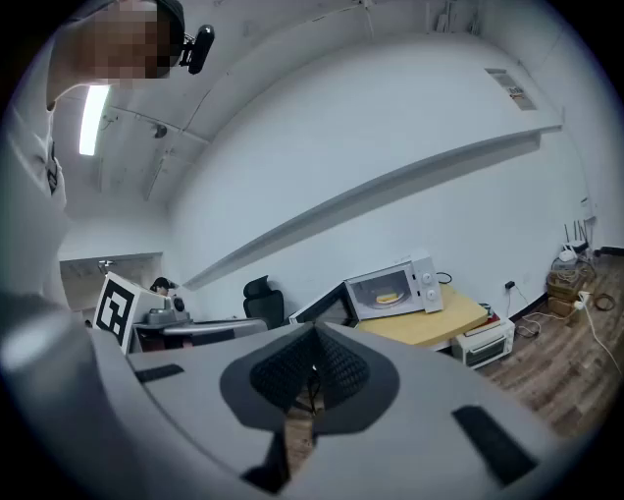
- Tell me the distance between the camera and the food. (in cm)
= 72.2
